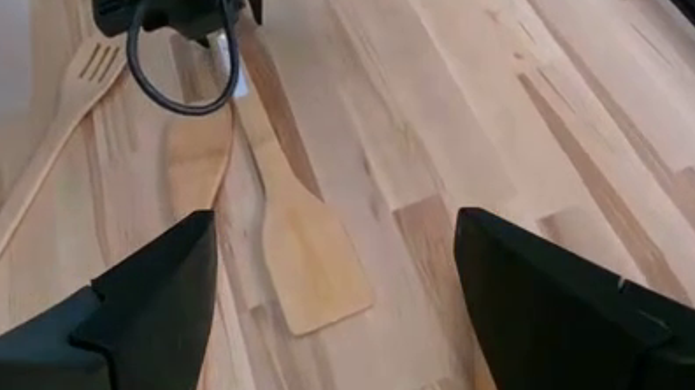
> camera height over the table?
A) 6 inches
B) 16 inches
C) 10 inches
B)
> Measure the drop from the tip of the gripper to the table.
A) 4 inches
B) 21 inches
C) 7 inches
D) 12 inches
D)
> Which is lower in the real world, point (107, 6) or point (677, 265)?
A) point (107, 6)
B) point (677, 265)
B)
